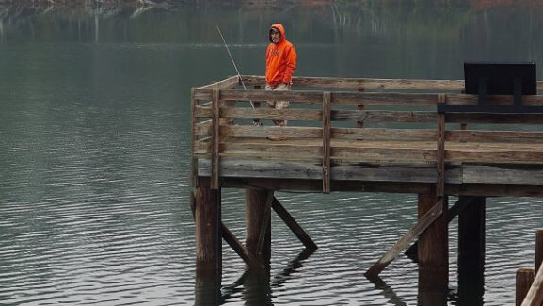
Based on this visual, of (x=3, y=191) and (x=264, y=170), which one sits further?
(x=3, y=191)

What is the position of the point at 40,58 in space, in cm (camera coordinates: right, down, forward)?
(-1128, -461, 6809)

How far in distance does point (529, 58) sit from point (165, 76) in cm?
2016

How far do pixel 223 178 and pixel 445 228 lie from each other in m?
3.44

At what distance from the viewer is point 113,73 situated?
60856mm

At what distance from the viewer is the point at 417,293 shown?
21323 mm

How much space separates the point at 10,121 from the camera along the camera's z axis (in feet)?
140

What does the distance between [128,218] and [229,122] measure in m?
6.27

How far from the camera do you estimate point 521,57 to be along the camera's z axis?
70.1 m

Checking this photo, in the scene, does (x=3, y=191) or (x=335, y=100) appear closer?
(x=335, y=100)

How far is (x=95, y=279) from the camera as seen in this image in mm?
21680

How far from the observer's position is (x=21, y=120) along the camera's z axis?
4324 cm

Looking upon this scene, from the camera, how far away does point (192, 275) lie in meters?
22.2

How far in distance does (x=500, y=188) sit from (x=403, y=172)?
1384mm

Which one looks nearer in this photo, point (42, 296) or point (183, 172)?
point (42, 296)

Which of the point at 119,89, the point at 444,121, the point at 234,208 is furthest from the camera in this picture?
the point at 119,89

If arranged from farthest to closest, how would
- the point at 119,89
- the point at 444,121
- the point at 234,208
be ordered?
the point at 119,89, the point at 234,208, the point at 444,121

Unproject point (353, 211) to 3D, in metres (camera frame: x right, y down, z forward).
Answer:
(1.61, 1.15, 27.72)

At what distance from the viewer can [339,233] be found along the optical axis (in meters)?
25.5

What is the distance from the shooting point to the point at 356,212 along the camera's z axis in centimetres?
2765

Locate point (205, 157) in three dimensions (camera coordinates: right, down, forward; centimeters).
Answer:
(-98, 7, 2074)

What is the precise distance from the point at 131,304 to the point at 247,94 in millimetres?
3560

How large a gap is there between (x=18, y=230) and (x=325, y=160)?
7499 millimetres
